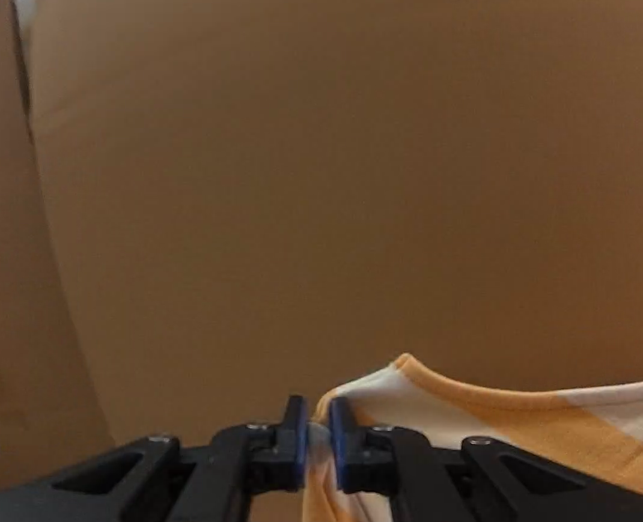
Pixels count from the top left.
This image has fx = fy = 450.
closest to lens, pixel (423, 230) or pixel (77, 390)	pixel (423, 230)
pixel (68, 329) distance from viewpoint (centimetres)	29.2
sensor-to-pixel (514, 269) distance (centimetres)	20.9
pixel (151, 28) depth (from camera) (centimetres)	21.9
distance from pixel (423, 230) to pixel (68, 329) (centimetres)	25.7
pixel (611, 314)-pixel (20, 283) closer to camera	pixel (611, 314)
